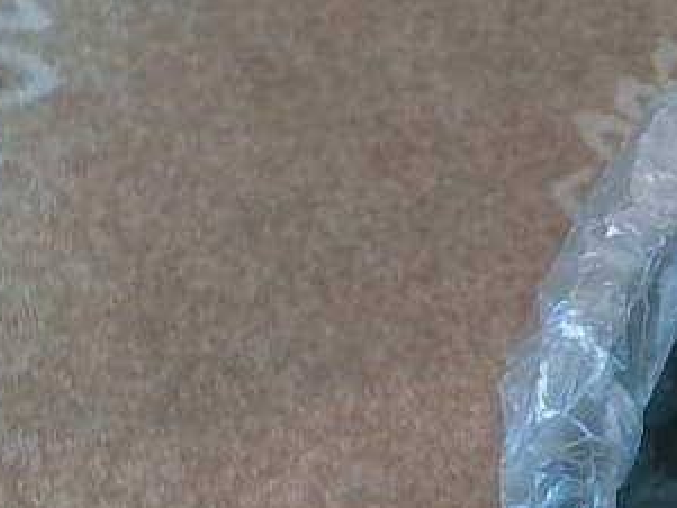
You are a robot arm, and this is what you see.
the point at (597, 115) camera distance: 59.0 cm
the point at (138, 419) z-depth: 46.3 cm
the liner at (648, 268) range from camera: 16.1 cm
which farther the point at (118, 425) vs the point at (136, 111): the point at (136, 111)
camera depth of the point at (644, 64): 61.6 cm
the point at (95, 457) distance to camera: 45.2 cm
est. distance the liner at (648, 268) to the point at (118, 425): 35.4 cm
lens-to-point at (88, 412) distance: 46.3 cm
